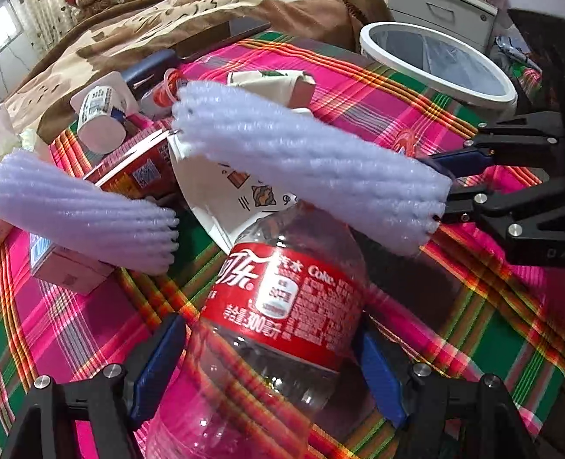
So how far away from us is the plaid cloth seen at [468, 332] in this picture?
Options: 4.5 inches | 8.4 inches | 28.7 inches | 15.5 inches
4.5 inches
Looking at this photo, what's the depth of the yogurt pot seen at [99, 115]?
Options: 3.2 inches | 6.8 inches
6.8 inches
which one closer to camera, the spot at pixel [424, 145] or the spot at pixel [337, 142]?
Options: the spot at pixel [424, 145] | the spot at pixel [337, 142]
the spot at pixel [337, 142]
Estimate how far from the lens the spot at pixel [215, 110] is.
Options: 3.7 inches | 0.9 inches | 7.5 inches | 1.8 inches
3.7 inches
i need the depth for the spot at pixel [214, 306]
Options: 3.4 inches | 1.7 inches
3.4 inches
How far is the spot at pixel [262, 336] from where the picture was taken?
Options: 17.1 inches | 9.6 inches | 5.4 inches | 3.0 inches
3.0 inches
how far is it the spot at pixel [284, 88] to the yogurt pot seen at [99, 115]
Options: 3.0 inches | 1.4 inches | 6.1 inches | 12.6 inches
6.1 inches
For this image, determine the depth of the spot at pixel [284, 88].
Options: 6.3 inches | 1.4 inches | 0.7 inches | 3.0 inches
6.3 inches
